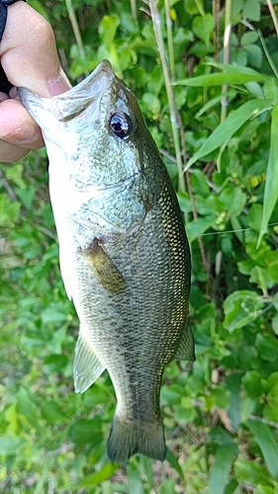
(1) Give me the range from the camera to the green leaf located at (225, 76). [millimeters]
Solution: Roughly 511 millimeters from the viewpoint.
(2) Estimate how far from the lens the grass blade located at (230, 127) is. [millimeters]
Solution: It's roughly 521 millimeters from the lens.
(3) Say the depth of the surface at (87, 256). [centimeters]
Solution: It's about 54.4 centimeters away.
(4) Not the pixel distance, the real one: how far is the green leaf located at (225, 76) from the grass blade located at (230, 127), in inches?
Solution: Somewhere around 1.7 inches.
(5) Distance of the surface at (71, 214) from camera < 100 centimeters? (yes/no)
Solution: Yes
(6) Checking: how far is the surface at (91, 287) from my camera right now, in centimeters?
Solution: About 55.8 centimeters.
